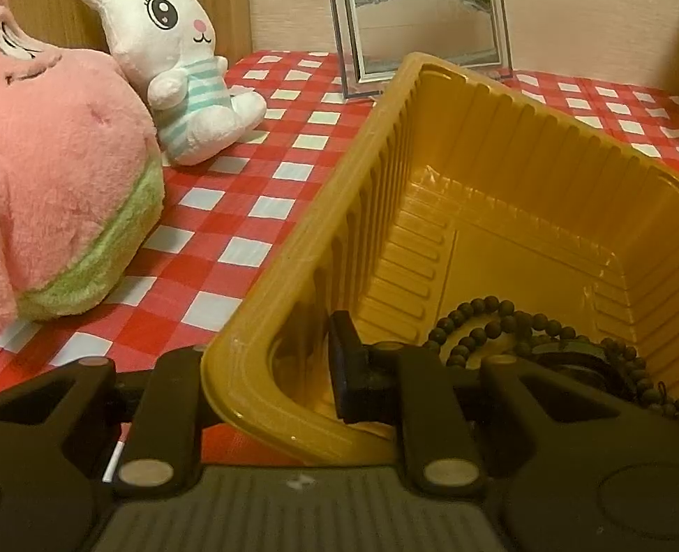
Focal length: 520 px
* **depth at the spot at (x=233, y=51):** 64 centimeters
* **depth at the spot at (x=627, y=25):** 55 centimeters
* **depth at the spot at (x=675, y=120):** 50 centimeters
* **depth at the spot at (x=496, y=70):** 56 centimeters
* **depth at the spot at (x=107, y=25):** 33 centimeters
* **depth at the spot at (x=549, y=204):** 32 centimeters
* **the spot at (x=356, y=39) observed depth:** 50 centimeters
